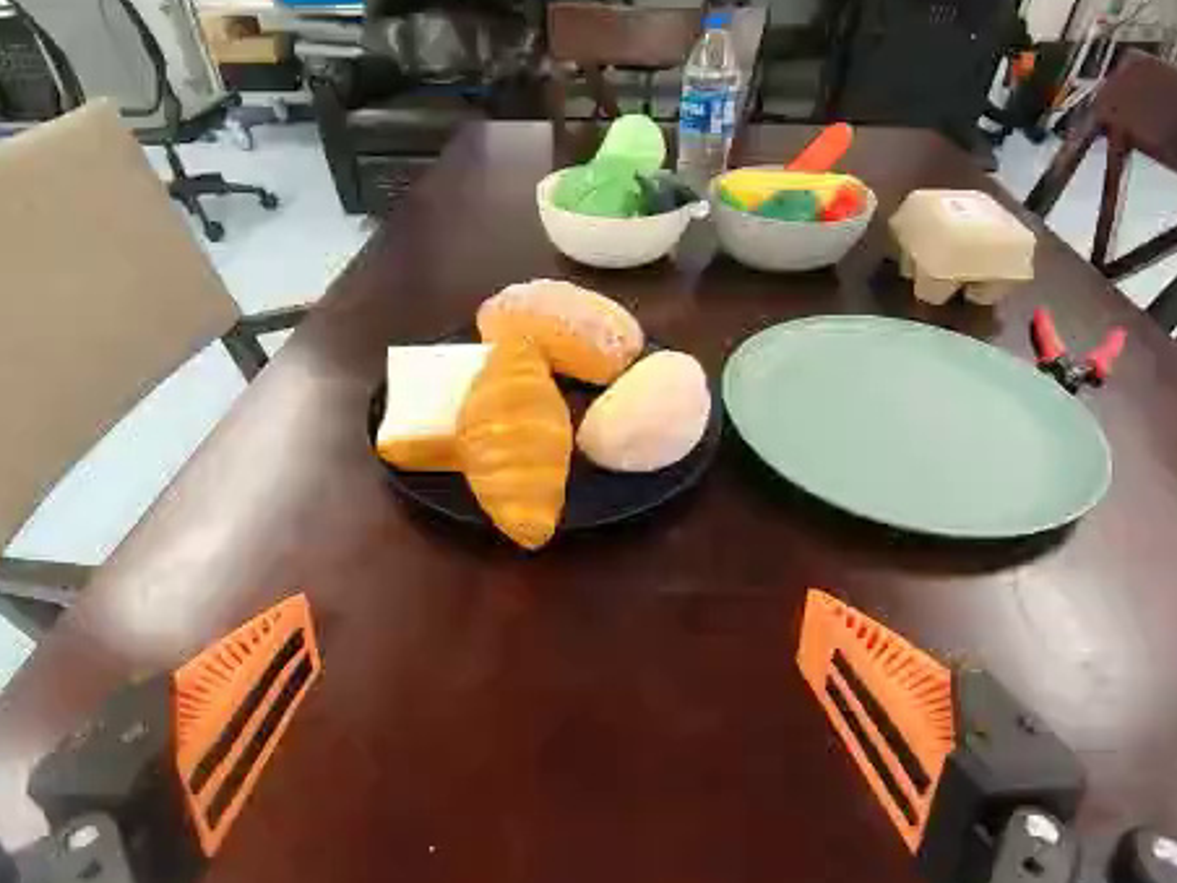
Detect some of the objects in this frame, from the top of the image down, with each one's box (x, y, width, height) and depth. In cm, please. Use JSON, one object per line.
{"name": "brown wooden chair", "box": [547, 3, 156, 122], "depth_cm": 99.1}
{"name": "plastic water bottle", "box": [677, 13, 65, 177], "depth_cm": 66.5}
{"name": "green toy vegetable", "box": [594, 115, 73, 57], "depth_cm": 63.3}
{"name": "green toy vegetable", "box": [552, 159, 96, 60], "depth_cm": 60.0}
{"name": "green toy vegetable", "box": [641, 169, 59, 45], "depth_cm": 58.7}
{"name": "white bowl", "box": [536, 172, 172, 96], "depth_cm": 61.5}
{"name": "white bowl", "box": [711, 175, 167, 98], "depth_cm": 61.1}
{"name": "green toy vegetable", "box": [755, 190, 65, 31], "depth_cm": 60.4}
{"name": "toy bread roll", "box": [477, 279, 166, 106], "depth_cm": 46.6}
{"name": "red pliers", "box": [1031, 307, 97, 86], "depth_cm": 51.9}
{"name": "green plate", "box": [721, 315, 391, 224], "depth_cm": 45.5}
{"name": "toy bread slice", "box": [458, 339, 115, 211], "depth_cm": 35.0}
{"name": "toy bread slice", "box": [375, 344, 115, 127], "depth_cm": 42.9}
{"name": "toy bread roll", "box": [578, 349, 133, 122], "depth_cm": 39.7}
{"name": "black plate", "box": [367, 378, 357, 156], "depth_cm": 39.2}

